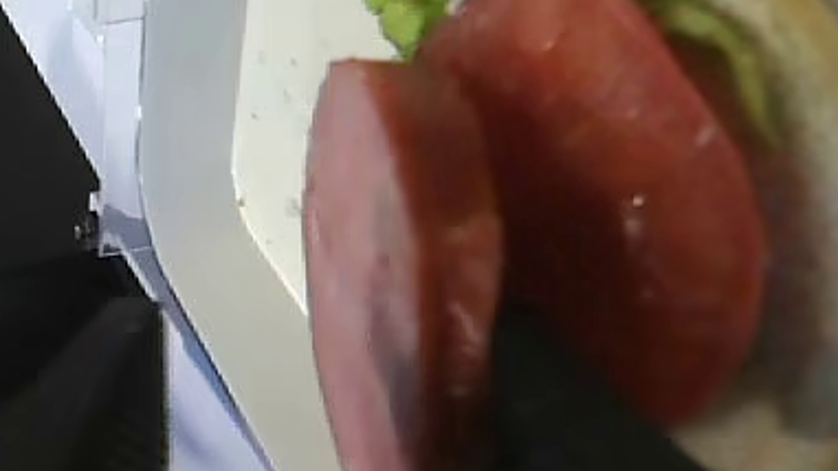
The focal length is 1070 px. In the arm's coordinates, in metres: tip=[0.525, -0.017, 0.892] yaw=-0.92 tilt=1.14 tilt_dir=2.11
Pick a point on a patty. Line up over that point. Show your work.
Patty: pixel (405, 322)
Going straight down, the gripper lands at: (369, 373)
Offset right in the picture ≈ 0.010 m
Offset up in the picture ≈ 0.011 m
Picture right, in the arm's axes = (cos(yaw), sin(yaw)) = (cos(-0.92), sin(-0.92)) = (0.606, -0.796)
Picture up, in the arm's axes = (-sin(yaw), cos(yaw)) = (0.796, 0.606)
Move = offset right × picture right + offset up × picture up = 0.010 × (0.606, -0.796) + 0.011 × (0.796, 0.606) = (0.015, -0.001) m
Target = tip + move = (0.525, -0.017) + (0.015, -0.001) = (0.540, -0.018) m
Distance to move = √(0.015² + (-0.001)²) = 0.015 m
Lined up already (within 0.02 m)? 0.015 < 0.02, so yes
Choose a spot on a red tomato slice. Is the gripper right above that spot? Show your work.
Red tomato slice: pixel (605, 190)
Going straight down, the gripper lands at: (369, 373)
Offset right in the picture ≈ 0.004 m
Offset up in the picture ≈ 0.018 m
Picture right, in the arm's axes = (cos(yaw), sin(yaw)) = (cos(-0.92), sin(-0.92)) = (0.606, -0.796)
Picture up, in the arm's axes = (-sin(yaw), cos(yaw)) = (0.796, 0.606)
Move = offset right × picture right + offset up × picture up = 0.004 × (0.606, -0.796) + 0.018 × (0.796, 0.606) = (0.017, 0.008) m
Target = tip + move = (0.525, -0.017) + (0.017, 0.008) = (0.542, -0.009) m
Distance to move = √(0.017² + 0.008²) = 0.019 m
Lined up (within 0.02 m)? 0.019 < 0.02, so yes
